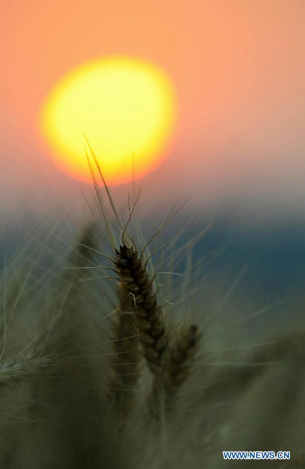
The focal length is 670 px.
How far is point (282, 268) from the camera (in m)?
0.48
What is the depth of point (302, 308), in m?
0.45
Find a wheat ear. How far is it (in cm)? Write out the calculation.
Pixel: (142, 305)
Opposite edges: (124, 245), (159, 371)
Size in pixels = √((159 − 124)² + (371 − 245)²) = 131 px
Actual size ≈ 8.0 cm
Distance from the camera = focal length × actual size / size in pixels = 670 × 8.0 / 131 = 40.9 cm
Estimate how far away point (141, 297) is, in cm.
40.9
